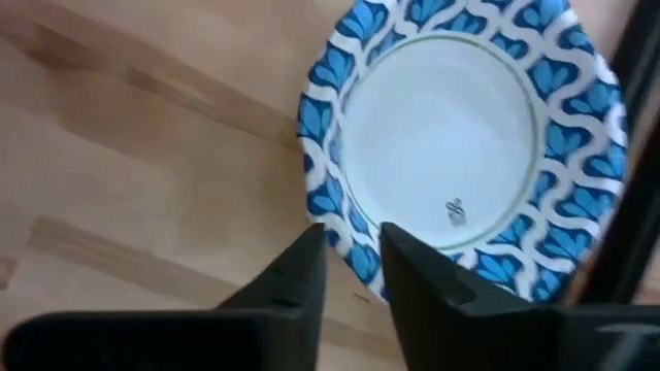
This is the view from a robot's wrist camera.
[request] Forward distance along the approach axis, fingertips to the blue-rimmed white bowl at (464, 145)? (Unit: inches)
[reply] 3.9 in.
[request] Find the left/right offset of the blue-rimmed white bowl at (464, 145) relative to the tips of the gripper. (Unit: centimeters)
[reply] 7.0 cm right.
